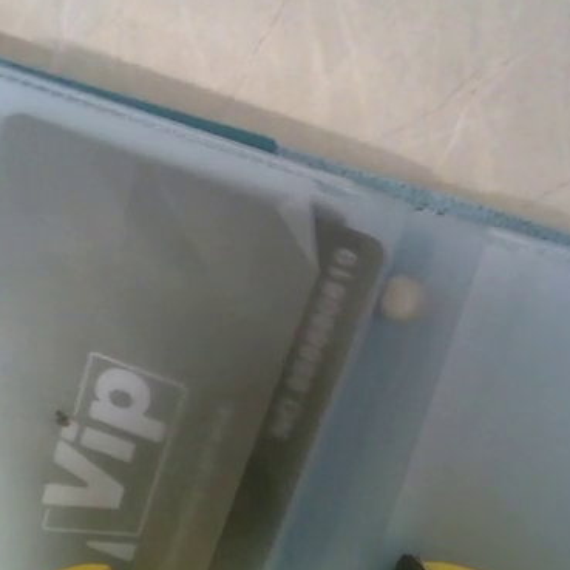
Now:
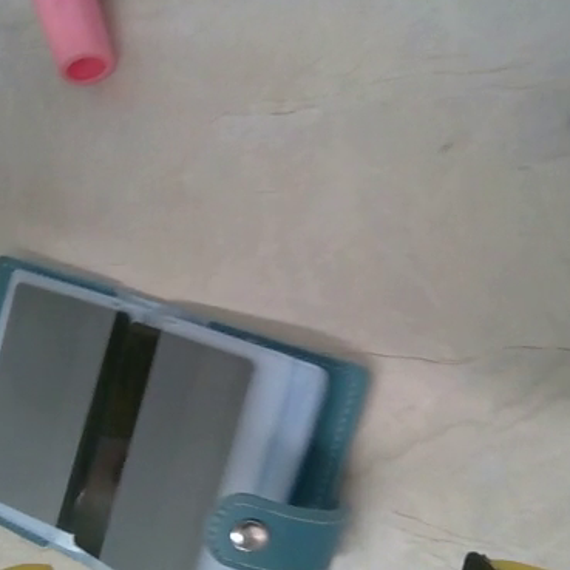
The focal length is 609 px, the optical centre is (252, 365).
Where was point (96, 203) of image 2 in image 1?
out of view
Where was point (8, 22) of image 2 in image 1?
out of view
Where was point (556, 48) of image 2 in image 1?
out of view
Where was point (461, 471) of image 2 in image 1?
out of view
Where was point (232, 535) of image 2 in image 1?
out of view
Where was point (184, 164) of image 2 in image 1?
out of view
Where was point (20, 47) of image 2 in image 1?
out of view
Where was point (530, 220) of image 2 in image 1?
out of view
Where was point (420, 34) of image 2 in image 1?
out of view
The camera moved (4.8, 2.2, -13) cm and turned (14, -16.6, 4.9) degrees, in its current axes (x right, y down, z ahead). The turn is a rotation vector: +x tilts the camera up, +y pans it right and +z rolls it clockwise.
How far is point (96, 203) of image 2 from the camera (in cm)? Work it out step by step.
Same point in image 1: out of view, so can't triangulate
Estimated depth ≈ 23.6 cm
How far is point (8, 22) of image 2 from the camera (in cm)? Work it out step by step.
Same point in image 1: out of view, so can't triangulate
Estimated depth ≈ 25.7 cm
